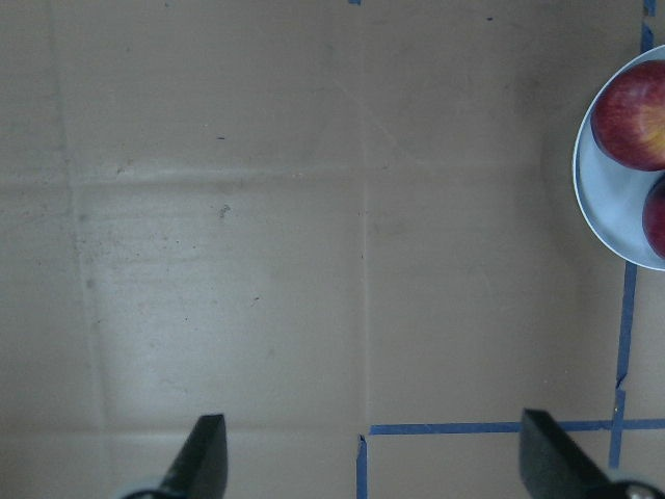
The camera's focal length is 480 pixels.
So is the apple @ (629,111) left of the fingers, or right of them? right
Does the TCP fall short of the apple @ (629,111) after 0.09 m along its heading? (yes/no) yes
